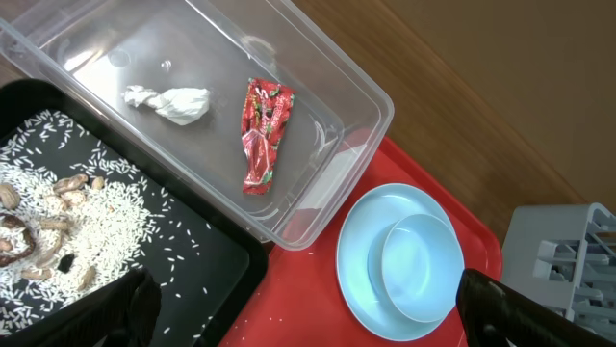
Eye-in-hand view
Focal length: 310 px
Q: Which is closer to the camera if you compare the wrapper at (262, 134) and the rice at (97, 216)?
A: Of the wrapper at (262, 134) and the rice at (97, 216), the shallower in depth is the rice.
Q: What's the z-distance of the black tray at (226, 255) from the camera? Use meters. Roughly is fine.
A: Looking through the camera, the black tray at (226, 255) is about 0.32 meters away.
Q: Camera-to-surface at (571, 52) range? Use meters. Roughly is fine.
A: From where the picture was taken, the surface at (571, 52) is about 0.51 meters away.
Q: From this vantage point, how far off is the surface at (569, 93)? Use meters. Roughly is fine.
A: The camera depth at the surface at (569, 93) is 0.55 meters.
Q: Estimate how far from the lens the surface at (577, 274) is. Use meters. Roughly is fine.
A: In this image, the depth of the surface at (577, 274) is roughly 0.38 meters.
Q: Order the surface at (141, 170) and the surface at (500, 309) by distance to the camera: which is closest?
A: Out of the surface at (141, 170) and the surface at (500, 309), closest to the camera is the surface at (500, 309).
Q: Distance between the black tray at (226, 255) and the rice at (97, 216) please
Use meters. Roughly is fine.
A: The 3D distance between the black tray at (226, 255) and the rice at (97, 216) comes to 0.12 meters.
